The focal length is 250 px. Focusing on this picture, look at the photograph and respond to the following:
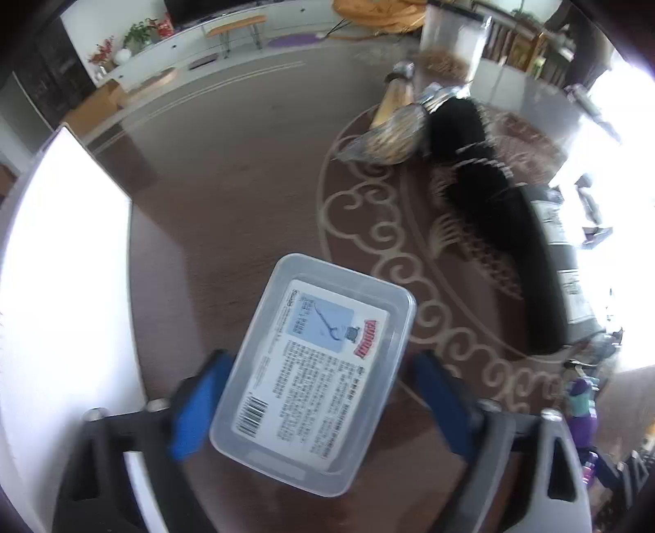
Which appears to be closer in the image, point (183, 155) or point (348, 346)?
point (348, 346)

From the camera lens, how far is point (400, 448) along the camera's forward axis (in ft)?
0.32

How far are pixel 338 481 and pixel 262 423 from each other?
0.114 ft

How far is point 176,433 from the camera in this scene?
0.195ft

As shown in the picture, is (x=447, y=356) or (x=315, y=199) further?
(x=315, y=199)

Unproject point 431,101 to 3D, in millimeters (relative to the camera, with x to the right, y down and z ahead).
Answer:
(79, -132, 134)

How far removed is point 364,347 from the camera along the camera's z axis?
3.28 inches

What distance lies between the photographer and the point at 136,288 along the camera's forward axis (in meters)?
0.13

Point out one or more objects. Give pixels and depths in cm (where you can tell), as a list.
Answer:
- tall white panel (61, 267)
- printed paper label (315, 377): 8.1 cm

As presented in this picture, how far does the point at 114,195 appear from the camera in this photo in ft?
0.46

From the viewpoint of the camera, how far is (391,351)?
0.08m

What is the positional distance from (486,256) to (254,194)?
14.9 centimetres

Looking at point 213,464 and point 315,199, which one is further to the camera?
point 315,199

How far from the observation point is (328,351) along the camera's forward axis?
0.08 meters

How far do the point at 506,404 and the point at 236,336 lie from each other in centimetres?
15.1

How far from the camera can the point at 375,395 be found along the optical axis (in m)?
0.08

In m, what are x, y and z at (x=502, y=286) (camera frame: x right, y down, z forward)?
(0.107, 0.002, 0.121)

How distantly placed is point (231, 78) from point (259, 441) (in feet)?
1.16
